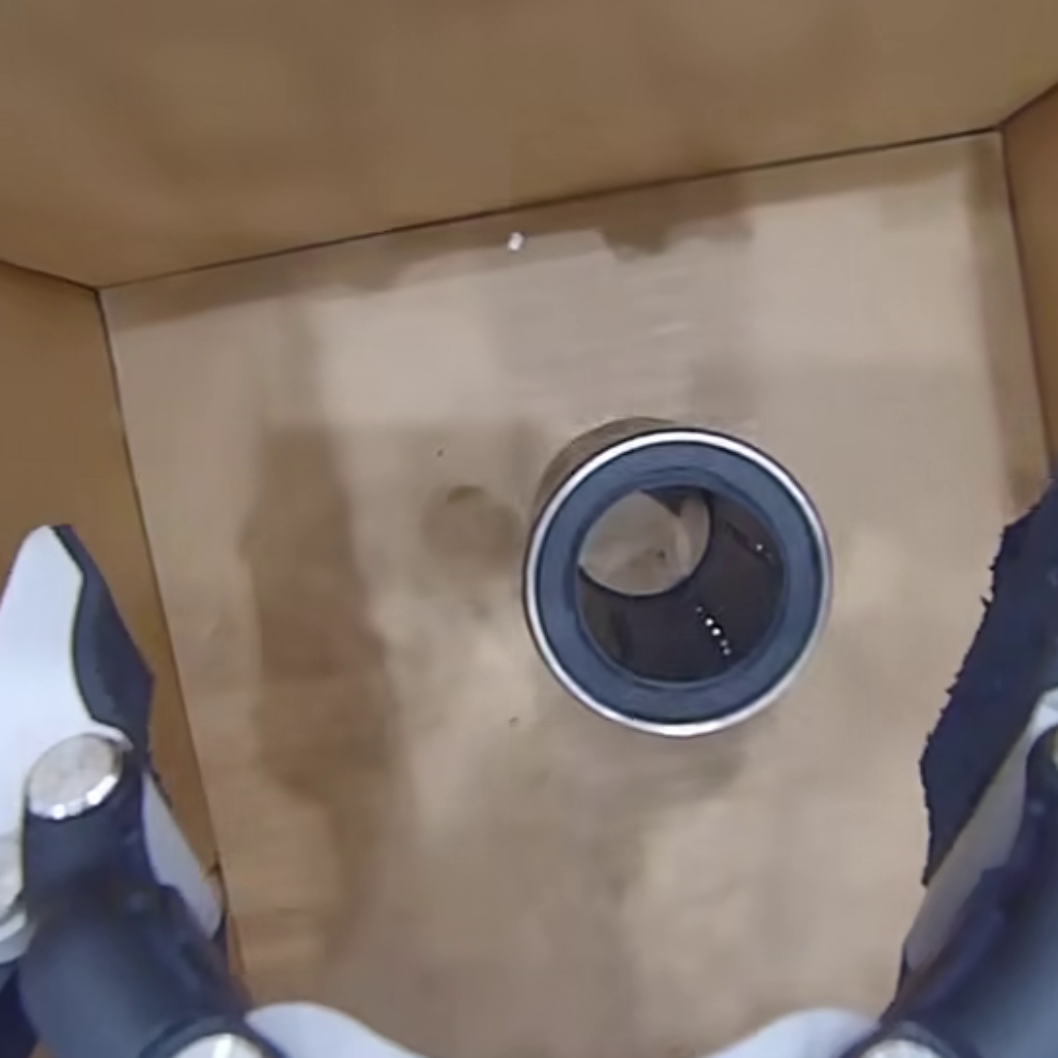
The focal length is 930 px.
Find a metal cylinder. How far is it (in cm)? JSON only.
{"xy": [681, 555], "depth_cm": 21.8}
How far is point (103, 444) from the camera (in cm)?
20.3
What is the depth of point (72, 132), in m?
0.120
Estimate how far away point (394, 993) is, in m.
0.225
